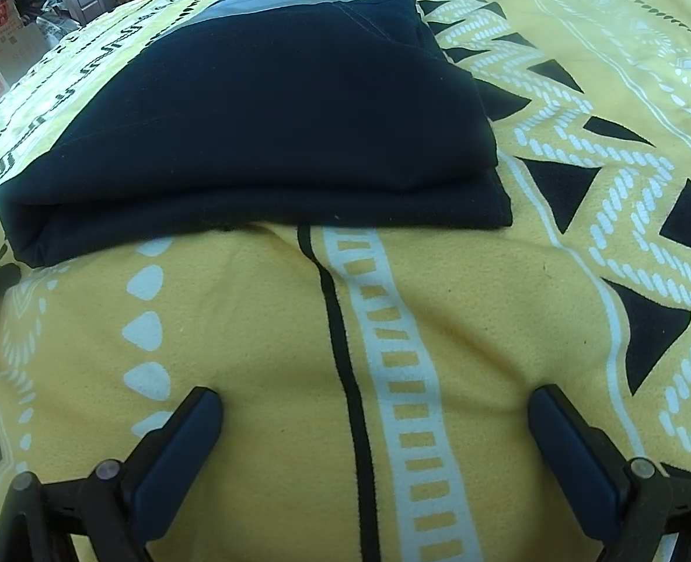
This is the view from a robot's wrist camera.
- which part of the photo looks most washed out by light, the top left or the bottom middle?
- the top left
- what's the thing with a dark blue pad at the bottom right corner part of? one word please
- gripper
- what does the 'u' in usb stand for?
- universal
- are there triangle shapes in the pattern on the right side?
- yes, there are dark triangles on the right side.
- Tell me the depth offset from the point at 244,123 to the point at 399,47. In inches, please. Use a full sentence.
- Along the optical axis, the point at 399,47 is offset behind the point at 244,123 by 0.9in.
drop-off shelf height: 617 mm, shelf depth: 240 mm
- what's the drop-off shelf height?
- 617 mm
